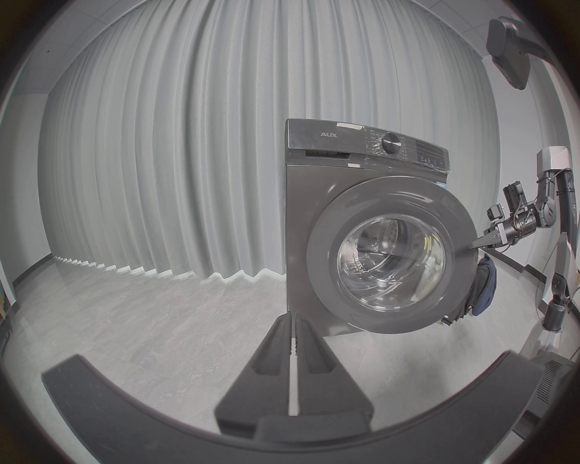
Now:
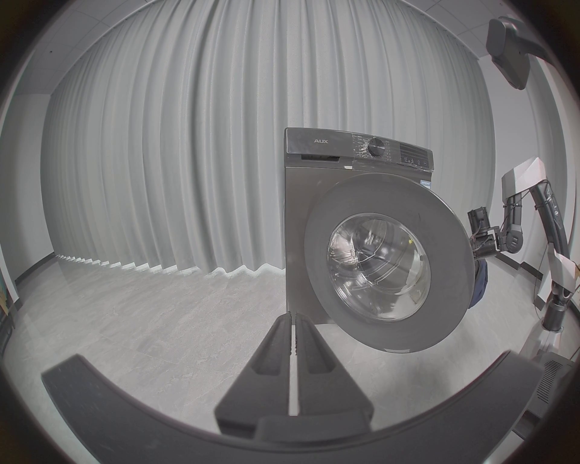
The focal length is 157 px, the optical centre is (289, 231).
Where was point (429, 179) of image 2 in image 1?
[444, 181]
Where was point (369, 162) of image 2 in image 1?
[383, 161]
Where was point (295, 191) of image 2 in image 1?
[298, 194]
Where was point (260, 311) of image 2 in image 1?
[259, 321]
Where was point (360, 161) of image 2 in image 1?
[374, 159]
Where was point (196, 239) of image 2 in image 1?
[191, 242]
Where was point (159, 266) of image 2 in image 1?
[154, 271]
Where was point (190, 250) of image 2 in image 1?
[185, 254]
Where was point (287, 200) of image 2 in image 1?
[288, 204]
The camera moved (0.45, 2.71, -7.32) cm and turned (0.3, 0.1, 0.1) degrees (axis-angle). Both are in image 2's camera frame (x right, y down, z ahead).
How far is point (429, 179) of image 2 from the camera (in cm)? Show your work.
In image 1: (444, 181)
Lens distortion: too large to triangulate
Depth ≈ 48.7 cm
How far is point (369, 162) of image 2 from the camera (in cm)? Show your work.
In image 1: (383, 161)
Lens distortion: too large to triangulate
Depth ≈ 46.3 cm
